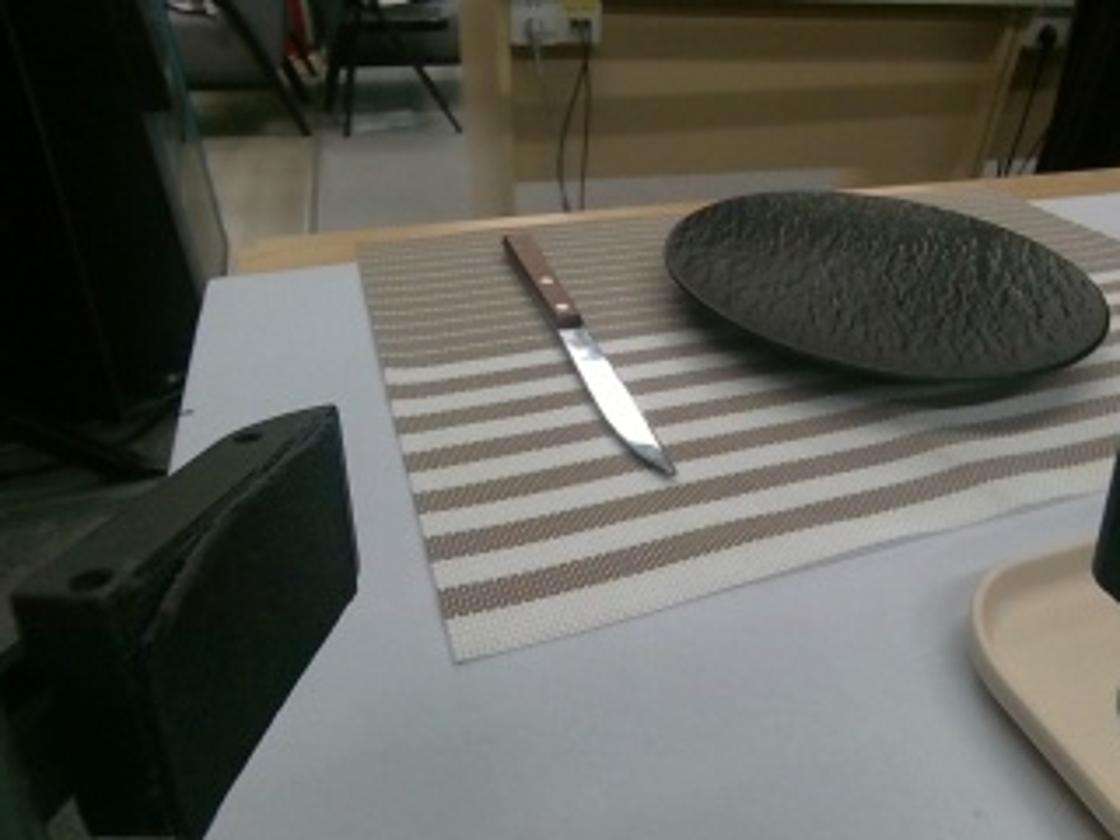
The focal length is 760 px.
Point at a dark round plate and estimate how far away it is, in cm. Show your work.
Location: (894, 288)
Edges: (673, 232), (1100, 339)
Apparent size = √((1100 − 673)² + (339 − 232)²) = 440 px
Actual size ≈ 20.2 cm
Distance from the camera = focal length × actual size / apparent size = 760 × 20.2 / 440 = 34.9 cm
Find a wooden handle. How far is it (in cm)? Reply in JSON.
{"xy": [526, 260], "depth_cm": 38.5}
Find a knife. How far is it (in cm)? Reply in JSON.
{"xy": [624, 418], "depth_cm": 28.8}
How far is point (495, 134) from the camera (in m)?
1.562
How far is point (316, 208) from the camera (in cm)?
225.0
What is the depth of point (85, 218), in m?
1.089
